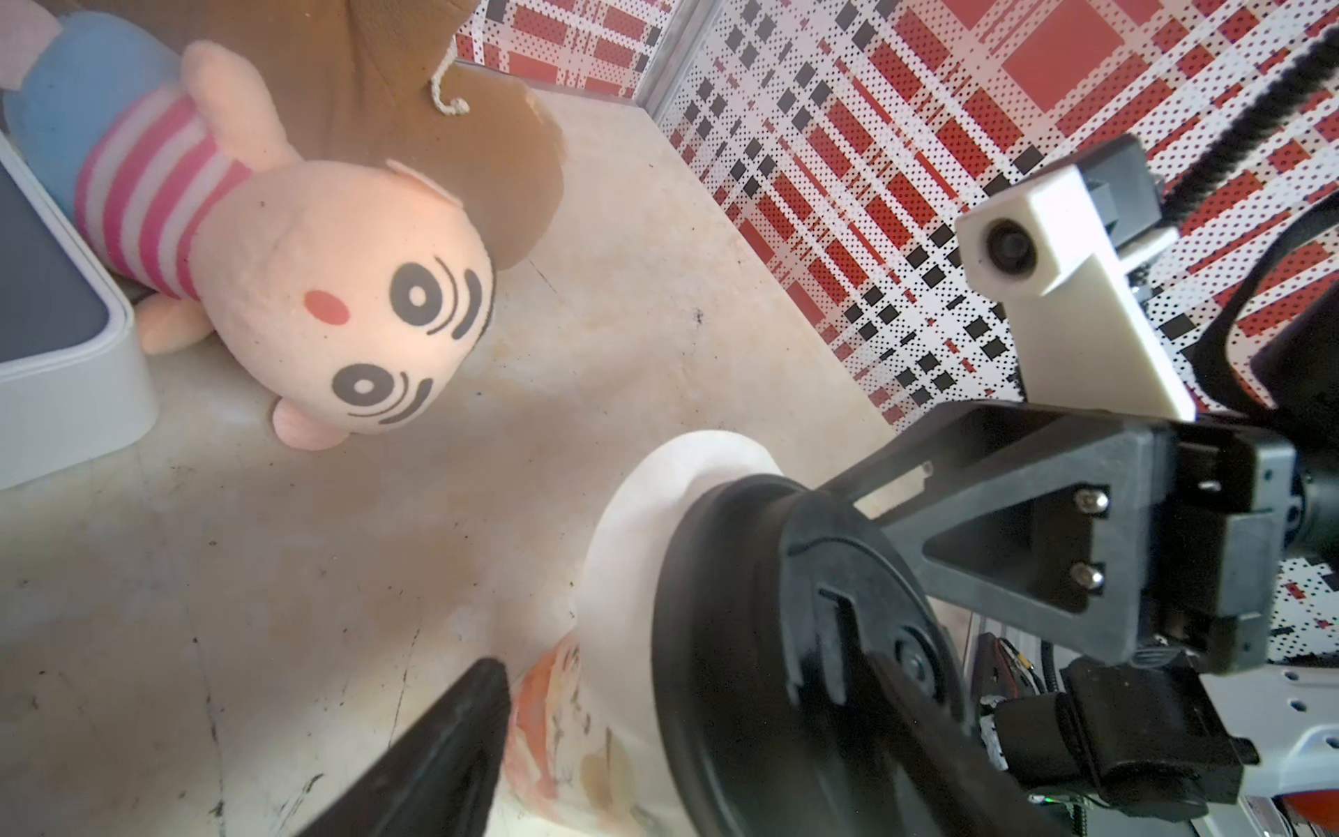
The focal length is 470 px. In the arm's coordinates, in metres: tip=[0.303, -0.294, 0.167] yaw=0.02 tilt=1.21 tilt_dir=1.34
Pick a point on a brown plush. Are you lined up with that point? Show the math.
Brown plush: pixel (346, 59)
Where the gripper would land if lowered straight down: (677, 679)
Gap right in the image ≈ -0.147 m
Gap up in the image ≈ 0.243 m
Image right, in the arm's axes = (cos(yaw), sin(yaw)) = (cos(0.02), sin(0.02)) = (1.000, 0.020)
Image up, in the arm's axes = (-sin(yaw), cos(yaw)) = (-0.020, 1.000)
Move = gap right × image right + gap up × image up = -0.147 × (1.000, 0.020) + 0.243 × (-0.020, 1.000) = (-0.152, 0.240) m
Target = tip + move = (0.303, -0.294) + (-0.152, 0.240) = (0.151, -0.054) m
Length of the move = √((-0.152)² + 0.240²) = 0.284 m
Lined up (within 0.02 m)? 0.284 ≥ 0.02, so no
